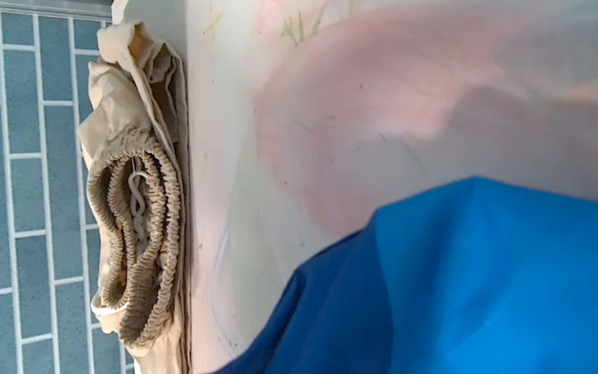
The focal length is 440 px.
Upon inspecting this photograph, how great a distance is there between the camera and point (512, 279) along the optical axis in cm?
9.8

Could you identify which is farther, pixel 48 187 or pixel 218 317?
pixel 48 187

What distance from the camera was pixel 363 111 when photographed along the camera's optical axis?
145 mm

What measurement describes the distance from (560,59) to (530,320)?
51 mm

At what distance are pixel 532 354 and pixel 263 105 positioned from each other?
0.143 meters

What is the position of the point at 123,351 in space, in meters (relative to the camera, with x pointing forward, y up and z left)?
(0.576, -0.206, 0.237)

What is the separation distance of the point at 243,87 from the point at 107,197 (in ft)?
0.471

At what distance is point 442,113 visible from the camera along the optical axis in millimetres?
119

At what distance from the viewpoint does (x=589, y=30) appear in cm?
8.9

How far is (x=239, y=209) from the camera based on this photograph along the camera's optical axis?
9.21 inches

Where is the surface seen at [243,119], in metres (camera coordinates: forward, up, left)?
(0.223, 0.033, 0.029)

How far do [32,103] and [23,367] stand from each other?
0.303 metres

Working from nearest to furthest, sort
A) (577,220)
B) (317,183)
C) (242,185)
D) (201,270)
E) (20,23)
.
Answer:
(577,220) → (317,183) → (242,185) → (201,270) → (20,23)

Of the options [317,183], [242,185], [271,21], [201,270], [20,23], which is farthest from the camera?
[20,23]

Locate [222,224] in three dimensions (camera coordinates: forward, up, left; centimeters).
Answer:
(25.5, -2.1, 4.6)

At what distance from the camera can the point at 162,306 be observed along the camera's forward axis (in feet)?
0.997

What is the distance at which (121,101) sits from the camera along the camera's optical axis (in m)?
0.316

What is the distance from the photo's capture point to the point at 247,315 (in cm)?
23.5

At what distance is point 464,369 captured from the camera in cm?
10.7

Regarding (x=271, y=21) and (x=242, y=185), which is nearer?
(x=271, y=21)

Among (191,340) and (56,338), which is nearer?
(191,340)

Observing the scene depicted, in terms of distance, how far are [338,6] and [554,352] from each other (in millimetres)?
114

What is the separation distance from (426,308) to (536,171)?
0.131ft
